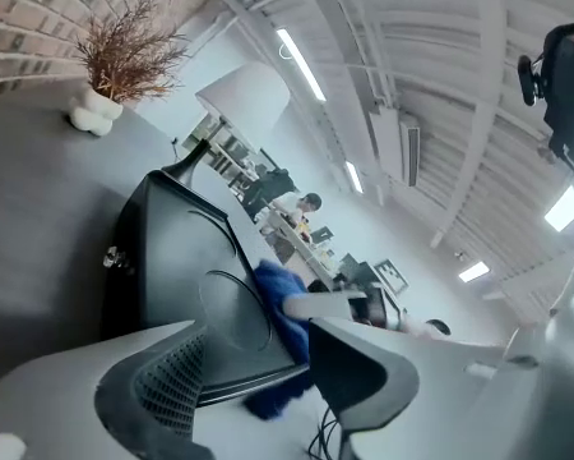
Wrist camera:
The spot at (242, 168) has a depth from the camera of 336 centimetres.
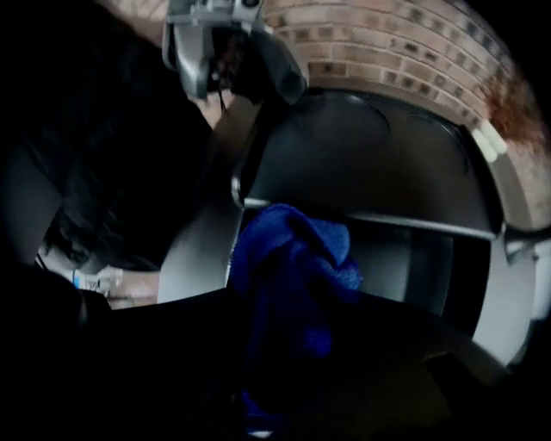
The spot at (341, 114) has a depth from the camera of 19 centimetres.
